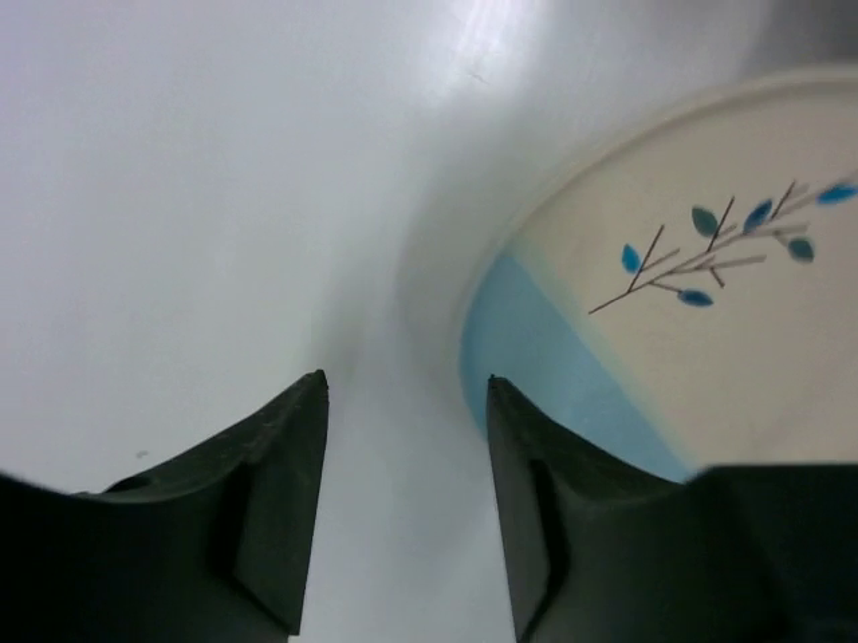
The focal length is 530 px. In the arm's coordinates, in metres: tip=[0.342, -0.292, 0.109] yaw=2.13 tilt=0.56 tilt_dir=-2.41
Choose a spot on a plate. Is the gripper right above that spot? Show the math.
Plate: pixel (697, 308)
Where the gripper would land: (441, 295)
Gap right in the image ~ 0.114 m
Gap up in the image ~ -0.004 m
Image right, in the arm's axes = (cos(yaw), sin(yaw)) = (cos(2.13), sin(2.13)) = (-0.531, 0.848)
Image up, in the arm's axes = (-sin(yaw), cos(yaw)) = (-0.848, -0.531)
Move = gap right * image right + gap up * image up = 0.114 * (-0.531, 0.848) + (-0.004) * (-0.848, -0.531) = (-0.057, 0.099) m
Target = tip + move = (0.342, -0.292) + (-0.057, 0.099) = (0.285, -0.193) m
Distance to move = sqrt((-0.057)**2 + 0.099**2) = 0.114 m
Lined up (within 0.02 m)? 0.114 >= 0.02, so no
